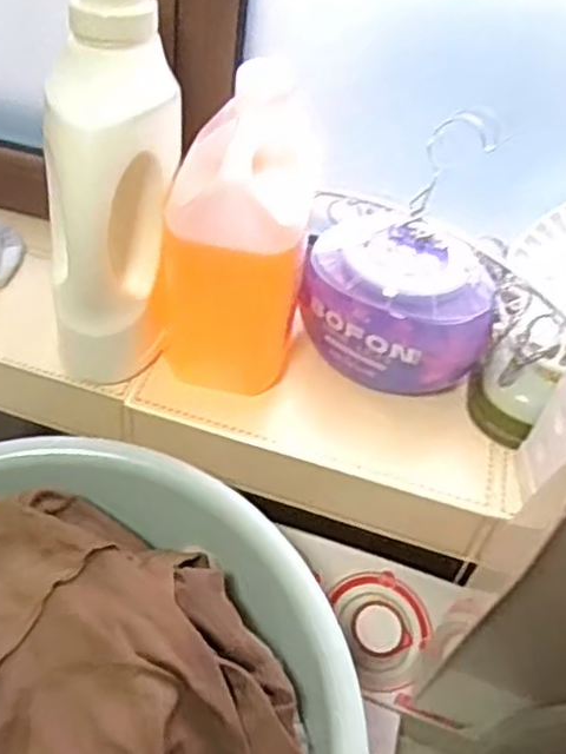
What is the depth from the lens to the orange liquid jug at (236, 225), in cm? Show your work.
Opposite edges: (264, 56), (209, 388)
Actual span across the view ≈ 27.7 cm
Apparent span = √((264 - 209)² + (388 - 56)²) = 337 px
Focal length ≈ 760 px
Depth = focal length · actual span / apparent span = 760 · 27.7 / 337 = 62.5 cm
